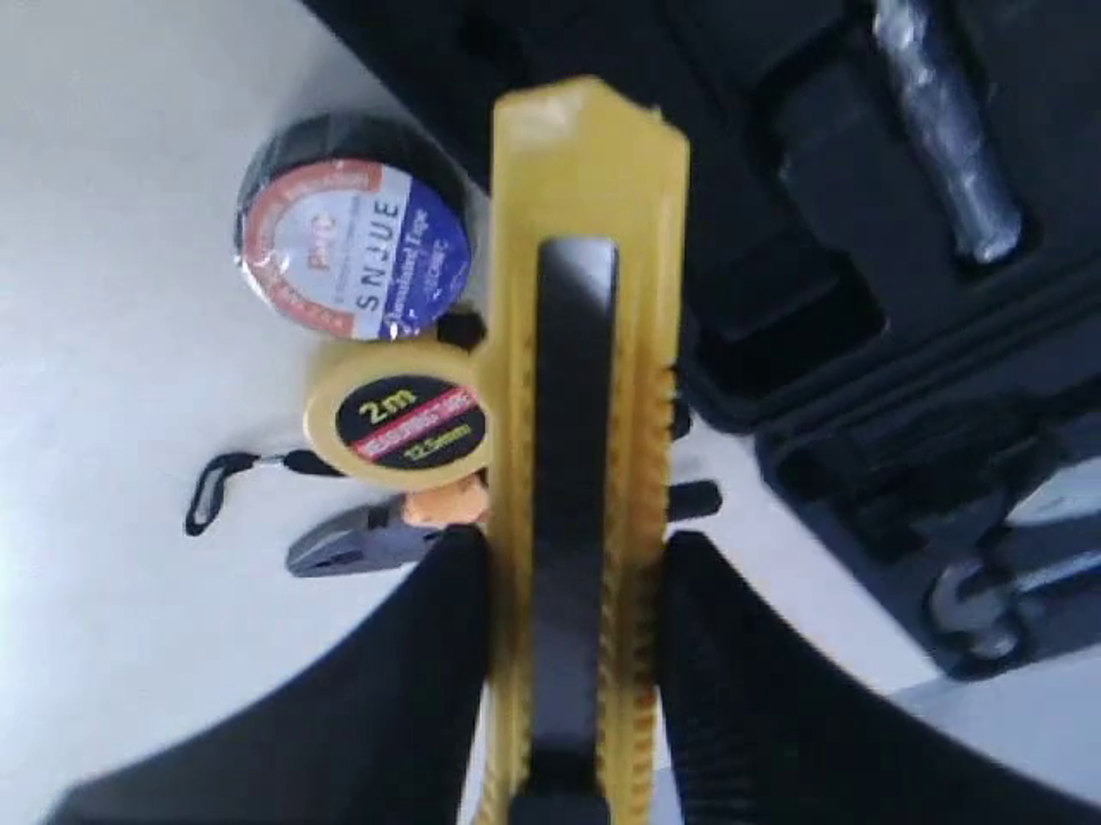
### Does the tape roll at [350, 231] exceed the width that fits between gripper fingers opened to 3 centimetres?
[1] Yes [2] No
1

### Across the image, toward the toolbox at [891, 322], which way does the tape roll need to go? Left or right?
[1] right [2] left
1

